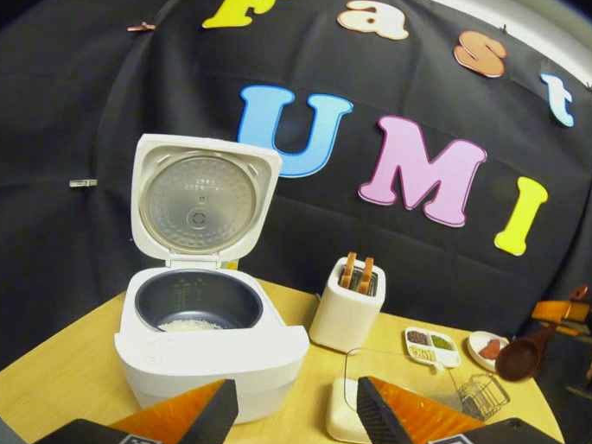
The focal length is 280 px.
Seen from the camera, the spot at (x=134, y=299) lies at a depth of 13.9 inches.
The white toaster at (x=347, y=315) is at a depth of 19.5 inches.
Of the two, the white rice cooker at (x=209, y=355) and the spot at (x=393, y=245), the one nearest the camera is the white rice cooker at (x=209, y=355).
